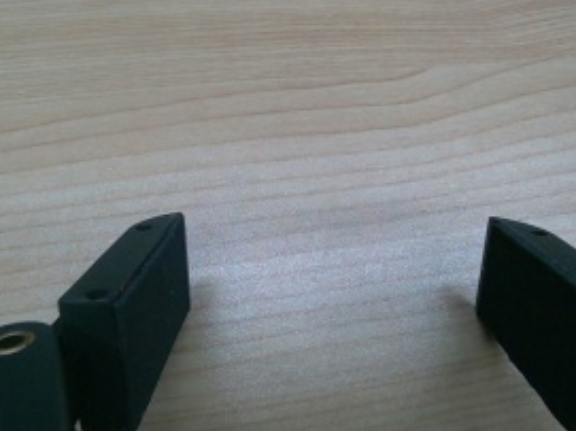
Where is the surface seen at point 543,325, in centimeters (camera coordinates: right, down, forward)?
(4.2, 1.8, 7.6)

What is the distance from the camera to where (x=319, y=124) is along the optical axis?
0.136 meters

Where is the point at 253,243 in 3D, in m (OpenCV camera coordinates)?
(-0.009, 0.007, 0.117)

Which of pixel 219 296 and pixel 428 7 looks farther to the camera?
pixel 428 7

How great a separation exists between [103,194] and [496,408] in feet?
0.357

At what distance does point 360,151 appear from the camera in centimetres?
13.1

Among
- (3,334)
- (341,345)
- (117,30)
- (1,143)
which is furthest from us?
(117,30)

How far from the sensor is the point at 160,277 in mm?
78

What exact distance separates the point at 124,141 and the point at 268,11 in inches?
2.74

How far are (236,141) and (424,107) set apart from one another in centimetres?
5.7

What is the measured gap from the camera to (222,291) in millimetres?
111

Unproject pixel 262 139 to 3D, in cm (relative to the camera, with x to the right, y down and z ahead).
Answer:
(-0.7, -2.2, 13.3)

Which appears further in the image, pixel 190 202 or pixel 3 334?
pixel 190 202

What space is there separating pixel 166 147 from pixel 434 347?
88 mm

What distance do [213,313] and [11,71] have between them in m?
0.105

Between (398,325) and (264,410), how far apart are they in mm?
36

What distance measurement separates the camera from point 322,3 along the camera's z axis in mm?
163

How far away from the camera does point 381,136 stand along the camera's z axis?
0.134m

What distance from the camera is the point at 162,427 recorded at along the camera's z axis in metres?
0.096

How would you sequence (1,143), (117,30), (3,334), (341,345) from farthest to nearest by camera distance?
(117,30) → (1,143) → (341,345) → (3,334)

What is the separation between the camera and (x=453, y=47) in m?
0.152

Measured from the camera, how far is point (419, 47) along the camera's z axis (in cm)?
15.2

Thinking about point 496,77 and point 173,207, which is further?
point 496,77
